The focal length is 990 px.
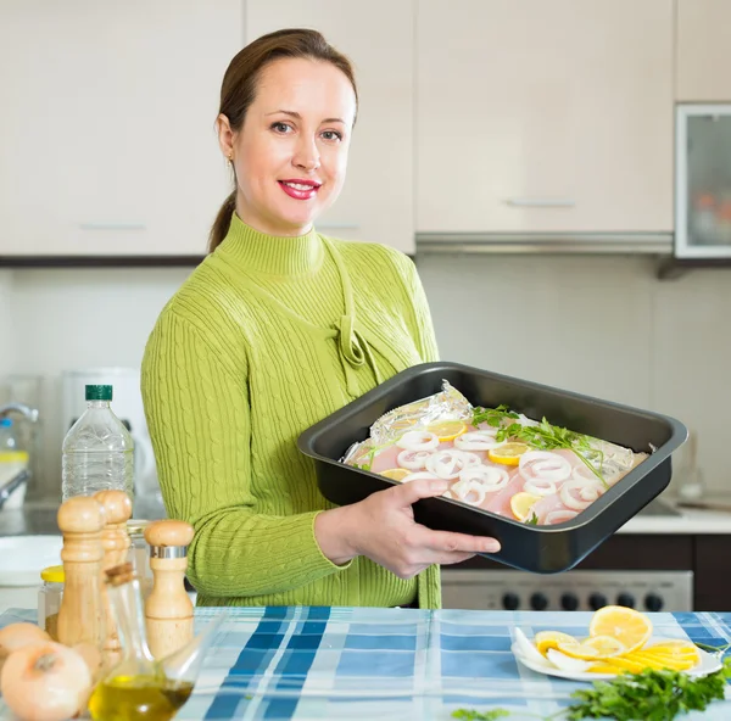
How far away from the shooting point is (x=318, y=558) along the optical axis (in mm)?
1145

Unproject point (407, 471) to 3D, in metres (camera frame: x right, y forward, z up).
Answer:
(0.05, 1.17, -0.13)

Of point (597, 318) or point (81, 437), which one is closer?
point (81, 437)

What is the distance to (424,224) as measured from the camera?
8.33 feet

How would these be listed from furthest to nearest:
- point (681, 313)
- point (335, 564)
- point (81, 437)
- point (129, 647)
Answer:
point (681, 313) > point (81, 437) > point (335, 564) > point (129, 647)

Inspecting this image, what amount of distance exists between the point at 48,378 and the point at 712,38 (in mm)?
2021

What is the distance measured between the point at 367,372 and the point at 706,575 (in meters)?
1.34

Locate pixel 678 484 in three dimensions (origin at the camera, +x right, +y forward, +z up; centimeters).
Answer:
(87, 275, -34)

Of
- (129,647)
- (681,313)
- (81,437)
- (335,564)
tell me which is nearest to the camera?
(129,647)

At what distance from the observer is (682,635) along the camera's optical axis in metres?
1.03

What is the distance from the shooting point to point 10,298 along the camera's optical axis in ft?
9.39

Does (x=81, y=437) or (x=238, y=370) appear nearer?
(x=238, y=370)

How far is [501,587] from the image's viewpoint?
7.68 feet

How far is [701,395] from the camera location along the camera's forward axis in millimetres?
2814

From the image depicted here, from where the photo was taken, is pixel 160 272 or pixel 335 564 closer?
pixel 335 564

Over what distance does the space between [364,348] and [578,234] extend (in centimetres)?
133

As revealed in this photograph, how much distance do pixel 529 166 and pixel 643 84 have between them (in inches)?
13.9

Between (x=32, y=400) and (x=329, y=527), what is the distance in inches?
76.1

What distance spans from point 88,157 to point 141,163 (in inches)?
5.4

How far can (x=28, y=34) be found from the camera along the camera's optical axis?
253 cm

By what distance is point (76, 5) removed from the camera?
2.53 m

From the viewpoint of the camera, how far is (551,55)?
2.52 metres

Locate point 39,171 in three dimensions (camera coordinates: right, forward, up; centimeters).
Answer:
(-83, 254, 48)
